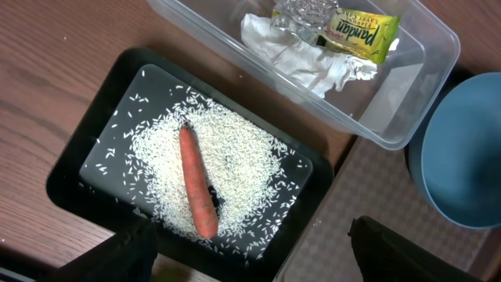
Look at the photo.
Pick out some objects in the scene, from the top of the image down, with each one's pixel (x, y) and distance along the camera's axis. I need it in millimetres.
- yellow green snack wrapper: [360, 34]; 266 mm
- crumpled white tissue: [316, 69]; 294 mm
- clear plastic container: [387, 110]; 296 mm
- blue bowl: [455, 160]; 370 mm
- white rice: [239, 163]; 319 mm
- black tray: [109, 169]; 297 mm
- brown textured mat: [375, 182]; 354 mm
- black tray: [82, 191]; 292 mm
- orange carrot: [203, 212]; 292 mm

